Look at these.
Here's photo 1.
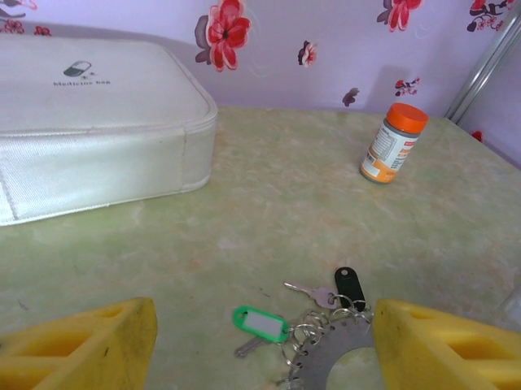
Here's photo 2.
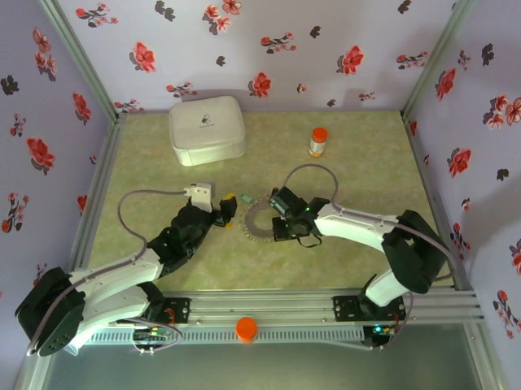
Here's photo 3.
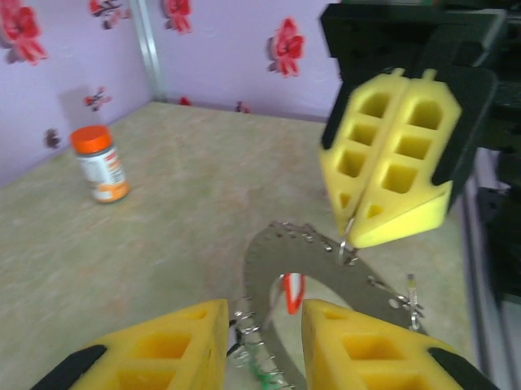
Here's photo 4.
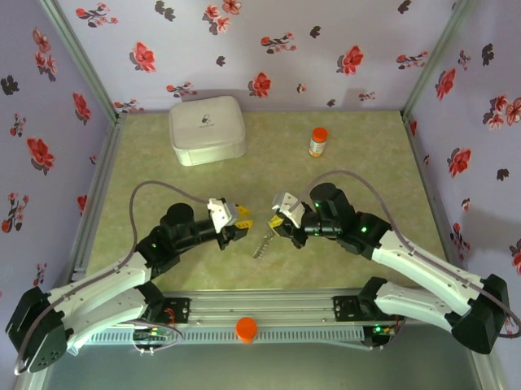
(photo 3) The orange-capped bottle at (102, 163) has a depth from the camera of 18 inches.
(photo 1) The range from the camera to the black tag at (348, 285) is 12 inches.
